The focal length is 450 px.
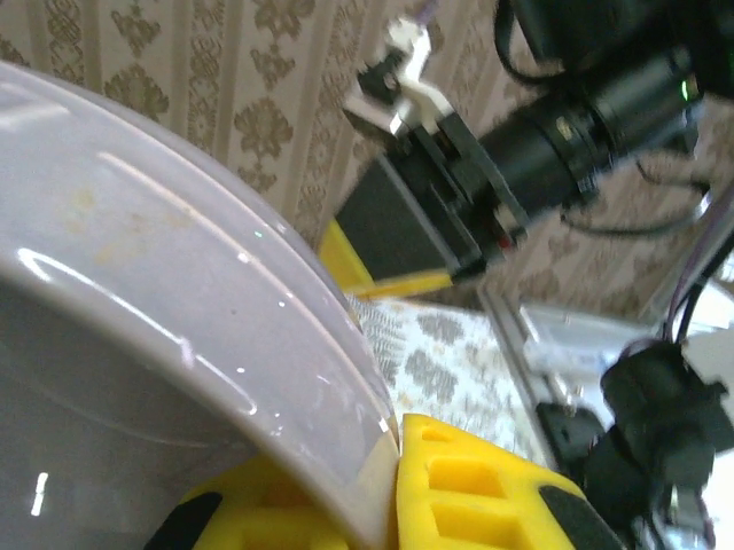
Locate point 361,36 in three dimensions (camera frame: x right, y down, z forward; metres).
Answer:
(-0.010, -0.253, 0.468)

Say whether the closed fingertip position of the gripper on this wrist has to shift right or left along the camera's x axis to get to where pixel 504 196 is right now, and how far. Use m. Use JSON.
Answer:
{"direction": "right", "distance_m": 0.056}

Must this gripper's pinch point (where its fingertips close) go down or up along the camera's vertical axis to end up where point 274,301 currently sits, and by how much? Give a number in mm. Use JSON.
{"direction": "up", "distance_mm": 31}

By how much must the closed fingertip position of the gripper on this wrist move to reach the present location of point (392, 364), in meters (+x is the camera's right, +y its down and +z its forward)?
(0.021, 0.061, 0.382)

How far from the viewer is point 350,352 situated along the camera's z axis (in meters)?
0.07

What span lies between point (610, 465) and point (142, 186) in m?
0.42

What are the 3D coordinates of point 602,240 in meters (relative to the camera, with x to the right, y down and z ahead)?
(0.325, -0.050, 0.623)

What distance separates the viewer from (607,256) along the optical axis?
25.12 inches

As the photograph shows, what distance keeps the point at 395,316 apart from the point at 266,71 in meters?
0.31

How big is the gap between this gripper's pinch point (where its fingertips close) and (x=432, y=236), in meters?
0.11

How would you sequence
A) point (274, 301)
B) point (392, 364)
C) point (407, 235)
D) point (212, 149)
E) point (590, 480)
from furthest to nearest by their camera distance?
point (212, 149), point (392, 364), point (590, 480), point (407, 235), point (274, 301)

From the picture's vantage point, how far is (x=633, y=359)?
354 mm

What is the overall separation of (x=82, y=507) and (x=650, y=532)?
42.1 cm

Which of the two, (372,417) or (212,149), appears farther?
(212,149)

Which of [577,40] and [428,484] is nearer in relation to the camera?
[428,484]

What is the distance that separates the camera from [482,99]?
51.2 cm

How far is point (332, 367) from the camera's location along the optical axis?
0.213ft

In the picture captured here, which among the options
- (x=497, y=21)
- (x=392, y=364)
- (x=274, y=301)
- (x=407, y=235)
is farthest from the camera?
(x=392, y=364)

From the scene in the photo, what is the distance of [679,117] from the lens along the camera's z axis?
0.21 metres

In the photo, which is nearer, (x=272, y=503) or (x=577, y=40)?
(x=272, y=503)

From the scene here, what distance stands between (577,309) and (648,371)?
1.196 ft

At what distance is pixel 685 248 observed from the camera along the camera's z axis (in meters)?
0.64

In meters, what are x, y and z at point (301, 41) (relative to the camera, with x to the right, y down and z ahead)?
(-0.074, -0.247, 0.468)

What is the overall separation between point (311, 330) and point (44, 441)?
0.356ft

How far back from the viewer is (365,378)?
0.07 meters

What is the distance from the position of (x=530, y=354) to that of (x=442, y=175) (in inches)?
15.85

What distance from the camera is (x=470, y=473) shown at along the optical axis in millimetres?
72
